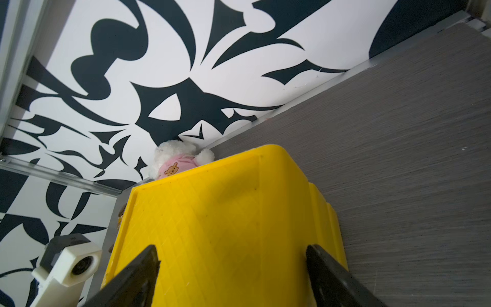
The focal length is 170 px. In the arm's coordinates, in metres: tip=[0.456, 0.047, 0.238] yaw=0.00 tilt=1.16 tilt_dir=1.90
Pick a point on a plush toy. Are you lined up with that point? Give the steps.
Plush toy: pixel (174, 158)
Going straight down, the gripper lands at: (244, 254)
Error right in the image: about -0.312 m
Error up in the image: about 0.242 m
Image right, in the arm's axes = (cos(yaw), sin(yaw)) = (cos(0.00), sin(0.00)) = (1.000, 0.000)
Image up, in the arm's axes = (-sin(yaw), cos(yaw)) = (0.000, 1.000)
Move = error right * image right + error up * image up = -0.312 * (1.000, 0.000) + 0.242 * (0.000, 1.000) = (-0.312, 0.242) m
New position = tip + move = (0.456, 0.047) + (-0.312, 0.242) = (0.144, 0.289) m
Distance to move = sqrt((-0.312)^2 + 0.242^2) = 0.395 m
Lined up (within 0.02 m)? 0.395 >= 0.02, so no
